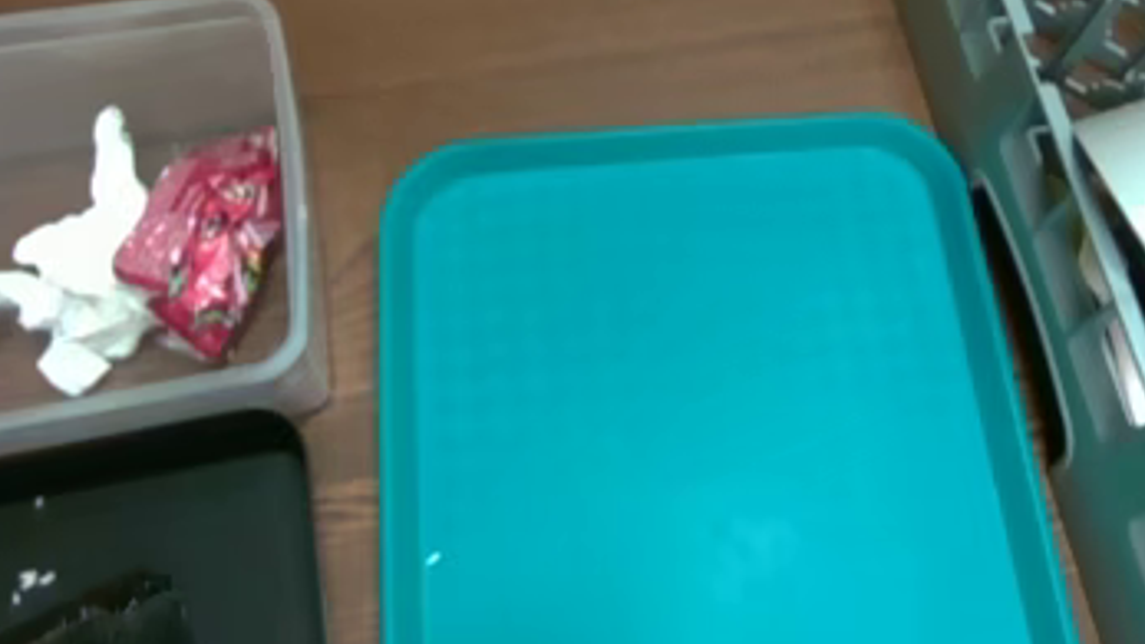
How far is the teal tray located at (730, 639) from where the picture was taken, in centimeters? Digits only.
48.1
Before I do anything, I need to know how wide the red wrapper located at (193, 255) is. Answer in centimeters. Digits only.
5.5
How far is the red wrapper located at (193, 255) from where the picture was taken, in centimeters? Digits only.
47.1
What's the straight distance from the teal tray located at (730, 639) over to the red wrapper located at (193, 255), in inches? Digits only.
11.5
